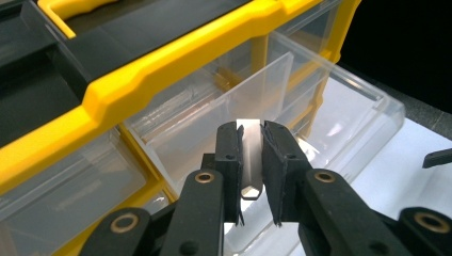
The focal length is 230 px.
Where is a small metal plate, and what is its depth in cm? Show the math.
Position in the image: (251, 155)
Edge pixels: (248, 119), (254, 200)
Span in pixels = √((254 - 248)² + (200 - 119)²) = 81 px
Real span ≈ 3.2 cm
Distance from the camera = focal length · real span / span in pixels = 230 · 3.2 / 81 = 9.1 cm
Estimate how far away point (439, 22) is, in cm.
90.1
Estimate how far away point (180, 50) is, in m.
0.126
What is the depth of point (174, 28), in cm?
13.7
